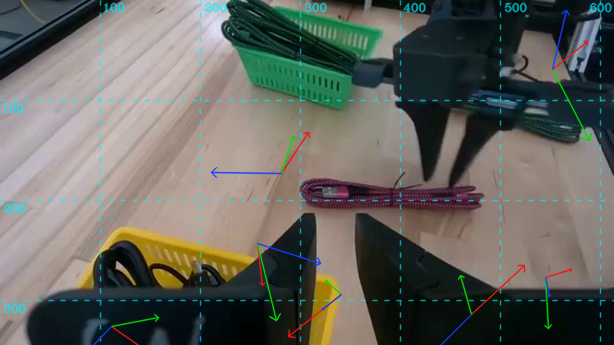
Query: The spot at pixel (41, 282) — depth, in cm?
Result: 23.9 cm
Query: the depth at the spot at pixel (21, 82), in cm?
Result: 38.7 cm
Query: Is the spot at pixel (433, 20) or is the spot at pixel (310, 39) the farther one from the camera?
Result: the spot at pixel (310, 39)
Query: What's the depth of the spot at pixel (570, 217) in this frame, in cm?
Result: 29.0 cm
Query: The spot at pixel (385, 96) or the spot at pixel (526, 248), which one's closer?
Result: the spot at pixel (526, 248)
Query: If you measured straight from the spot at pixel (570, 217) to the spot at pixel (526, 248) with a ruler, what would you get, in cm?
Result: 6.6 cm
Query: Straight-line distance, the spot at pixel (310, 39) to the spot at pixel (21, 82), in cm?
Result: 36.9 cm
